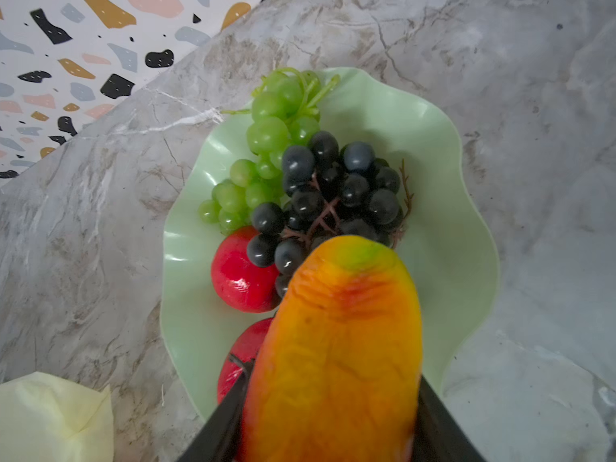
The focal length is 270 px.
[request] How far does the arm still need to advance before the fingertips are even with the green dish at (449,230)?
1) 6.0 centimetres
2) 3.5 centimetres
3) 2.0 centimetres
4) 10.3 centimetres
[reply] 1
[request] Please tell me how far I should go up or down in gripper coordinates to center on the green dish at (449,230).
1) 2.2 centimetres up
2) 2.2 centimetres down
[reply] 1
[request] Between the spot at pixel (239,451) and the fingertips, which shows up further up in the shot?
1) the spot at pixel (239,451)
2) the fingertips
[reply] 2
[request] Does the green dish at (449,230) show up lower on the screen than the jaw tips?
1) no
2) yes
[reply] 1
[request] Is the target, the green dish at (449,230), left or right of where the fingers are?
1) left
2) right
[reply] 2
